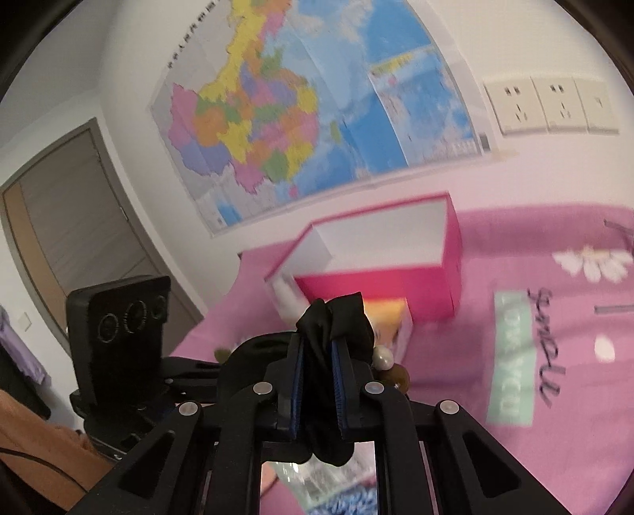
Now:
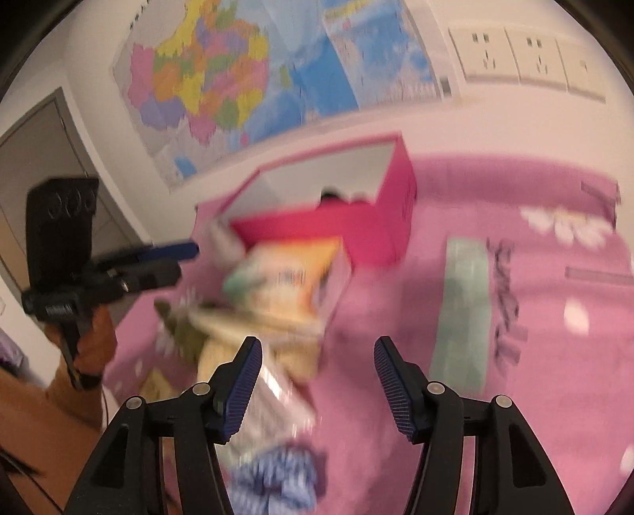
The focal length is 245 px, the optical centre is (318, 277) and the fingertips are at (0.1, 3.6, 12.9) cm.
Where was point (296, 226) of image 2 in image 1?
[360, 283]
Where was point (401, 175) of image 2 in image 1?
[453, 233]
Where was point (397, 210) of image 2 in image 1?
[452, 267]
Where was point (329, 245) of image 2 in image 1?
[397, 302]
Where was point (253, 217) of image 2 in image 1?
[317, 274]
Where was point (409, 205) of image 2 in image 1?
[459, 259]
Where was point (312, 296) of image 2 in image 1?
[387, 352]
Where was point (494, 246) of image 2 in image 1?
[535, 296]
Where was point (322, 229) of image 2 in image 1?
[386, 287]
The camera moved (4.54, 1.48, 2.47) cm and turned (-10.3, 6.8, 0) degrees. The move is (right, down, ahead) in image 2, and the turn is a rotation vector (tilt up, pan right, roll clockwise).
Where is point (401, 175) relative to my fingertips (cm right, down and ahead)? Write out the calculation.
Same point in image 1: (453, 233)
Lens distortion: too large to triangulate
Depth by eye ~ 26.7 cm
Right of the camera ~ 10.1 cm
Down from the camera ~ -12.5 cm
Offset = (right, down, depth) - fingertips = (10.1, -12.5, 26.7) - (0.1, 3.6, 12.9) = (10.0, -16.1, 13.8) cm
Between the fingers? no
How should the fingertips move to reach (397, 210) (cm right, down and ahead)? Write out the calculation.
Same point in image 1: (452, 267)
Lens distortion: too large to triangulate
Depth by eye ~ 24.8 cm
Right of the camera ~ 8.5 cm
Down from the camera ~ -7.3 cm
Offset = (right, down, depth) - fingertips = (8.5, -7.3, 24.8) - (0.1, 3.6, 12.9) = (8.4, -10.9, 11.9) cm
Between the fingers? no
